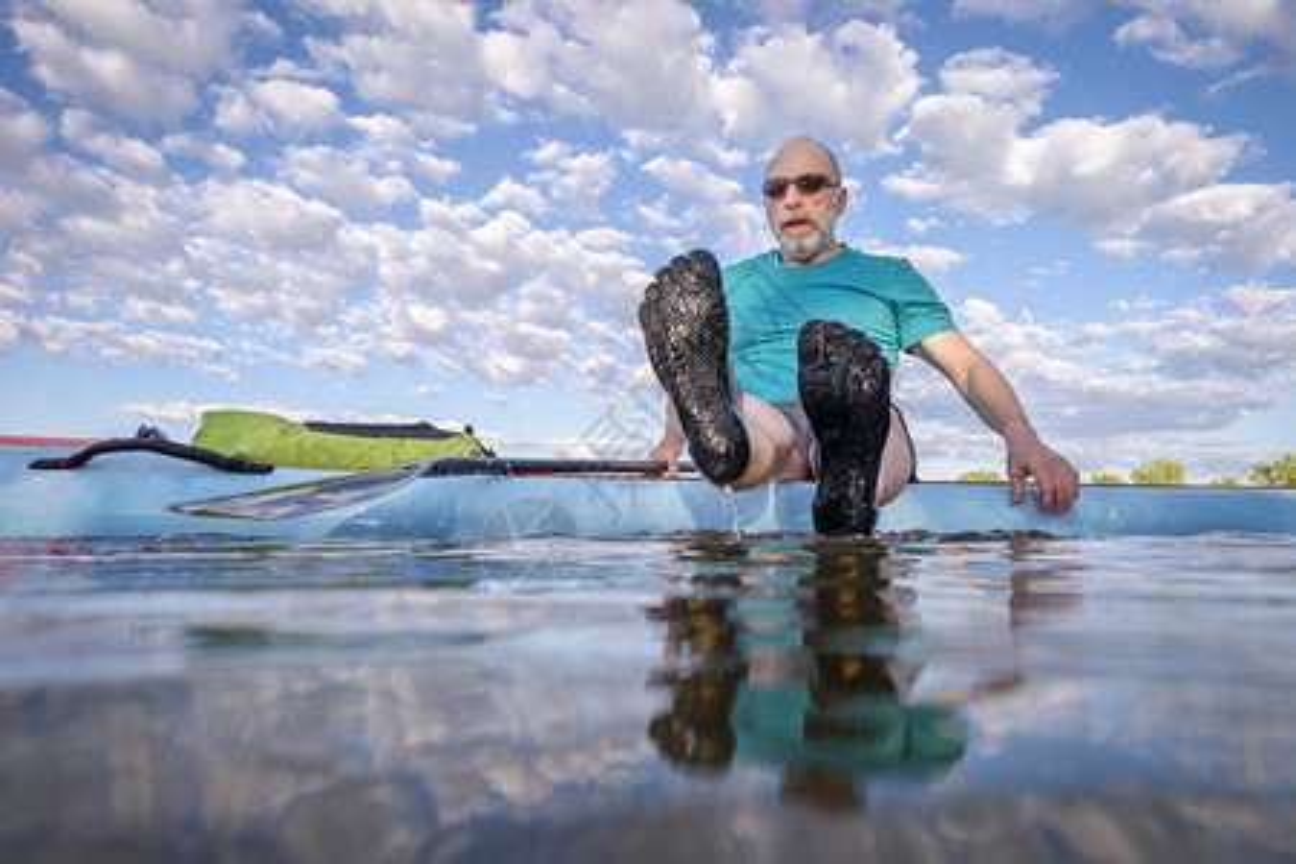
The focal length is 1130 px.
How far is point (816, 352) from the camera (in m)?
1.616
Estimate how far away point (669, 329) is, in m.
1.599
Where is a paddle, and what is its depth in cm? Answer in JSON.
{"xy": [398, 479], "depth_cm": 208.1}
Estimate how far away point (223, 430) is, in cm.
247.0
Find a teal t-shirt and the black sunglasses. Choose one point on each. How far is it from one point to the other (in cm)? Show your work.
Teal t-shirt: pixel (825, 298), depth ~ 217.8 cm
Black sunglasses: pixel (796, 182), depth ~ 220.3 cm
Offset across the image ~ 23.3 cm
Depth offset = 220.3 - 217.8 = 2.5 cm
Total distance = sqrt(offset across the image**2 + depth offset**2) = sqrt(23.3**2 + 2.5**2) = 23.4 cm
